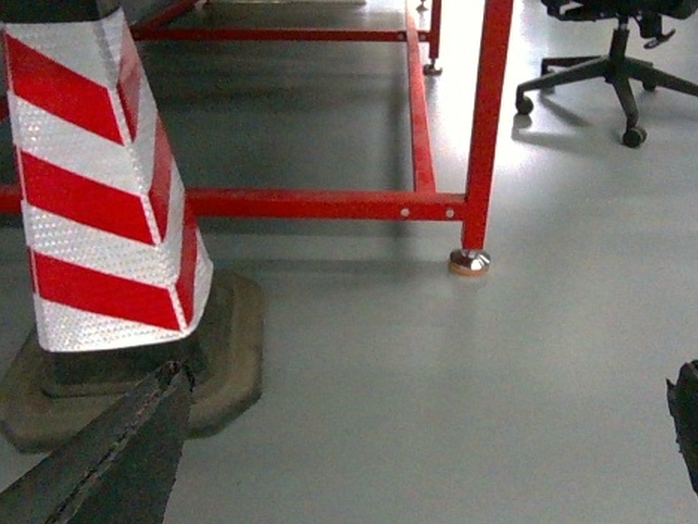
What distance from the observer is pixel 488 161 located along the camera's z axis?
101.2 centimetres

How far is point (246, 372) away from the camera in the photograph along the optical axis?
88.3 centimetres

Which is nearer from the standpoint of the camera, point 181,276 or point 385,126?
point 181,276

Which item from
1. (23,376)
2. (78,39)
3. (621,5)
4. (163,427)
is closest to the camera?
(163,427)

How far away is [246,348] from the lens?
922mm

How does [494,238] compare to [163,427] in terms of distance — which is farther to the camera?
[494,238]

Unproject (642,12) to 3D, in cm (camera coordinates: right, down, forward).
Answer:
(80.5, -68.5, 157.2)

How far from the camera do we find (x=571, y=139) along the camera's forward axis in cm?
168.3

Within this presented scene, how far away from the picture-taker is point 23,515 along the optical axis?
0.070 meters

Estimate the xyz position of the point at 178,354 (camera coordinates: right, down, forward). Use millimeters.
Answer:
(-236, 128, 838)

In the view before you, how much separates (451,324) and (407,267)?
184 mm

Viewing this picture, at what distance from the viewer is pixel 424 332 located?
0.992 meters

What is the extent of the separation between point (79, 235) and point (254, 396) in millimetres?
321

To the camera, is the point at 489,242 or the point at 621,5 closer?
the point at 489,242

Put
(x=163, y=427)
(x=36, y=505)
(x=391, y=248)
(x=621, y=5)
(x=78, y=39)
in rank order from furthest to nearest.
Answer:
1. (x=621, y=5)
2. (x=391, y=248)
3. (x=78, y=39)
4. (x=163, y=427)
5. (x=36, y=505)

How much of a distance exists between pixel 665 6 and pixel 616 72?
26.0cm

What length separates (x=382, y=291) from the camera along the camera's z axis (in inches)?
42.82

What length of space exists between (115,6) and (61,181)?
0.715 feet

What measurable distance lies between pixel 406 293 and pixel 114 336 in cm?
49.9

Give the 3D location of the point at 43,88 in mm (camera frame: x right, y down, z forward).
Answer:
(-344, -196, 676)

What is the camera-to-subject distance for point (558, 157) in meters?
1.580

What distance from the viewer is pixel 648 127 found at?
176.9 cm

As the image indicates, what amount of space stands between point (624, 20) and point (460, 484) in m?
1.593
